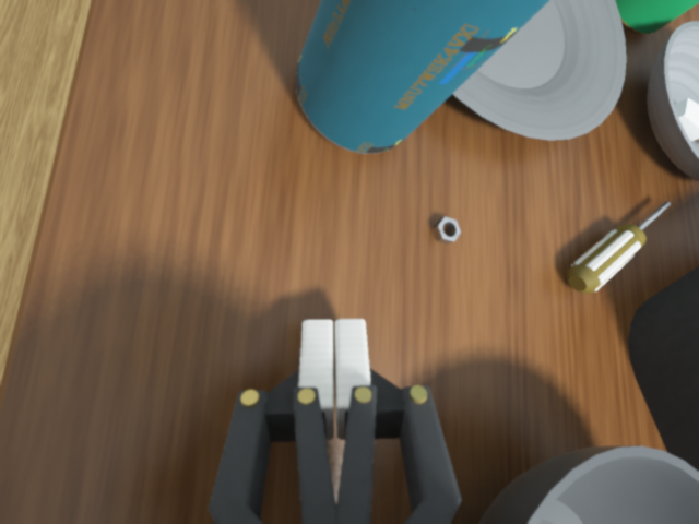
[INFO] farther item, the surface at [392, 131] vs the plate at [554, 72]: the plate at [554, 72]
[INFO] which nearer the plug at [689, 117] vs the nut at [451, 228]: the nut
[INFO] the surface at [635, 111] vs the surface at [620, 241] nearer camera: the surface at [620, 241]
[INFO] nearer the camera, the surface at [93, 247] or the screwdriver at [608, 254]: the surface at [93, 247]
[INFO] farther from camera (the surface at [513, 174] vs the surface at [275, 243]): the surface at [513, 174]
